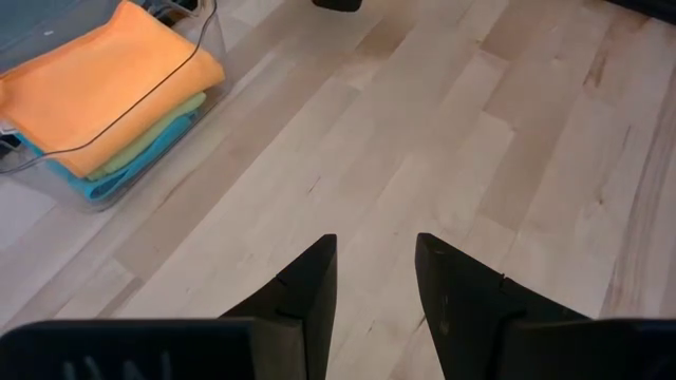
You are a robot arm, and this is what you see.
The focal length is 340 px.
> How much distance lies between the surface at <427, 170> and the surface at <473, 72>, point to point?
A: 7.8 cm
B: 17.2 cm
B
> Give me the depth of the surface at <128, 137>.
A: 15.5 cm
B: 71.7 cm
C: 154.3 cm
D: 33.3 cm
D
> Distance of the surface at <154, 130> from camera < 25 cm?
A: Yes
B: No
B
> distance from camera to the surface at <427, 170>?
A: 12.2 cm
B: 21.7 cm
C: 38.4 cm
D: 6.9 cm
C
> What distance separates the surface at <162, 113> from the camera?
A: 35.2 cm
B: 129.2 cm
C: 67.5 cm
A
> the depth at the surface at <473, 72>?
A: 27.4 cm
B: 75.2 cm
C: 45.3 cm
C
